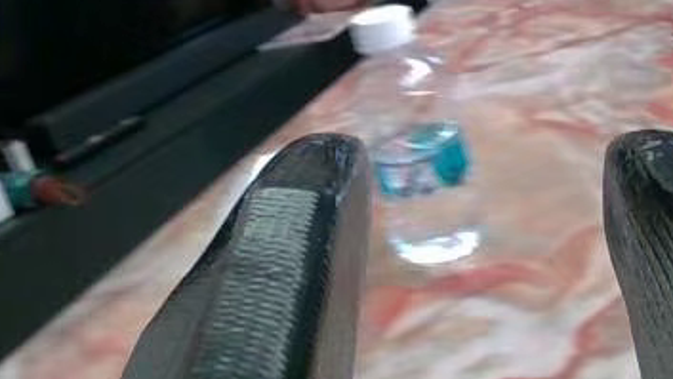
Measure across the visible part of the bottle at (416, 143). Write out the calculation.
True size ≈ 13.9 cm
Opposite edges: (385, 8), (444, 261)
Size in the image = √((444 − 385)² + (261 − 8)²) = 260 px
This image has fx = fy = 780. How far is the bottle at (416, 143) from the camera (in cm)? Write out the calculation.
Distance = focal length × true size / size in the image = 780 × 13.9 / 260 = 41.7 cm
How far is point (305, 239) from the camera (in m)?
0.067
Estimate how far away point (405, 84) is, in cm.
39.7
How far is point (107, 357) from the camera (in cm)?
42.1
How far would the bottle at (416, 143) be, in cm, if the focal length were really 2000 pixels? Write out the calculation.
Distance = focal length × true size / size in the image = 2000 × 13.9 / 260 = 106.9 cm
